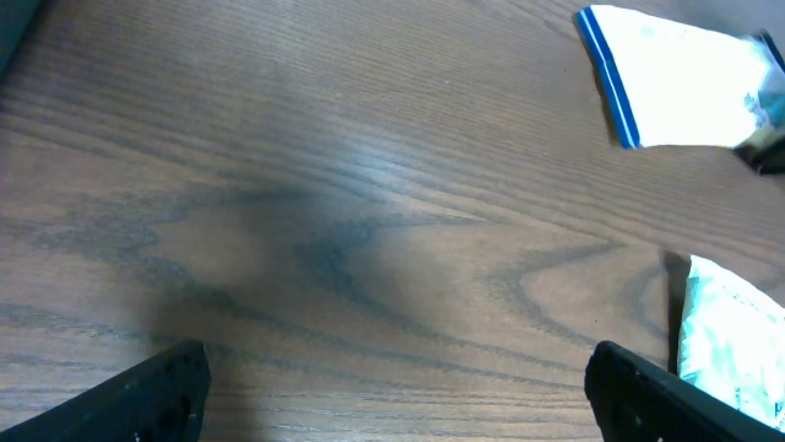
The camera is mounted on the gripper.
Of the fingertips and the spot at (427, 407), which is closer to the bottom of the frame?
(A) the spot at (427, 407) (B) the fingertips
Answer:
(A)
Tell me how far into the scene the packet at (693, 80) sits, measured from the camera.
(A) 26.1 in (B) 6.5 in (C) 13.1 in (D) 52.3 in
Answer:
(C)
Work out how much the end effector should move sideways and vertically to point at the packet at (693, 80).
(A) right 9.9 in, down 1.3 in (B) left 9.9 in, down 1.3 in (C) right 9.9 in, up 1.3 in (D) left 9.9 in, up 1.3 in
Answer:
(C)
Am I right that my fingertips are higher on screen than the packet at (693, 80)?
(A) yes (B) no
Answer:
(B)
